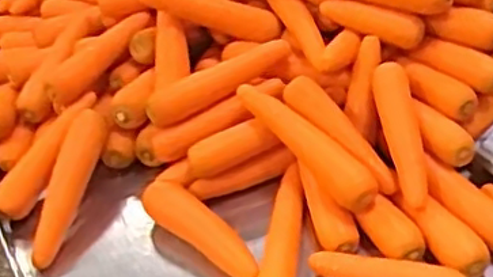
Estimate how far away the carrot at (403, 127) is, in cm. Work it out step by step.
Opposite edges: (384, 62), (420, 208)
Real size ≈ 15.8 cm
Size in the image = sqrt((420 - 384)^2 + (208 - 62)^2) = 150 px
Focal length ≈ 770 px
Distance = focal length * real size / size in the image = 770 * 15.8 / 150 = 81.1 cm
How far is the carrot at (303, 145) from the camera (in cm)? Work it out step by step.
Opposite edges: (246, 85), (369, 207)
Real size ≈ 18.4 cm
Size in the image = sqrt((369 - 246)^2 + (207 - 85)^2) = 173 px
Distance = focal length * real size / size in the image = 770 * 18.4 / 173 = 81.9 cm
